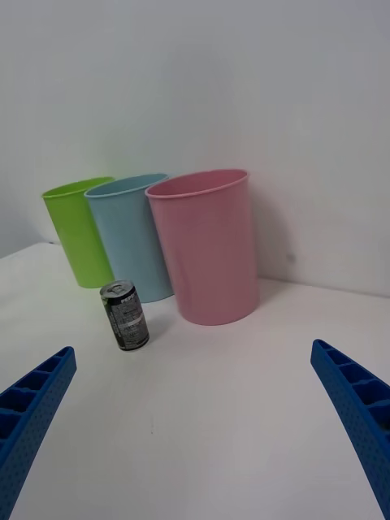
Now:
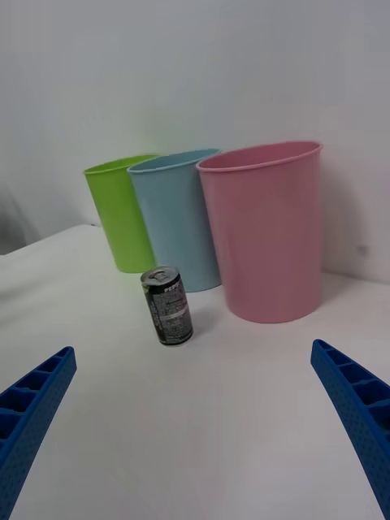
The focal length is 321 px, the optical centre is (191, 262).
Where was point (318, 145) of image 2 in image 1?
[246, 173]
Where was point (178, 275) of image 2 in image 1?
[133, 288]
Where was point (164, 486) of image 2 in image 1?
[127, 464]
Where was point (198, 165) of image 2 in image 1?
[147, 191]
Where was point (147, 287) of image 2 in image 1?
[106, 299]
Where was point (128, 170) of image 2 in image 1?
[85, 194]
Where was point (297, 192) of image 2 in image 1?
[229, 213]
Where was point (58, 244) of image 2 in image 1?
[16, 263]
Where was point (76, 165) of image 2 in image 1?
[32, 185]
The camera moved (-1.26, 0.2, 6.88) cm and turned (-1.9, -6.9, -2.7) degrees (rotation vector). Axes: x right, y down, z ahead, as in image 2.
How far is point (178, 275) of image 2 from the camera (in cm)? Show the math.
Match in image 1: (133, 288)
Lens distortion: small
With the camera's turn undone = (133, 288) rotated by (1.9, 6.9, 2.7) degrees = (171, 275)
Disparity in x = 171 − 178 = -7 px, too small to triangulate
Depth ≈ 42.1 cm
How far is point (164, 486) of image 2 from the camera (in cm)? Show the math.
Match in image 1: (127, 464)
Lens distortion: too large to triangulate
Depth ≈ 28.1 cm
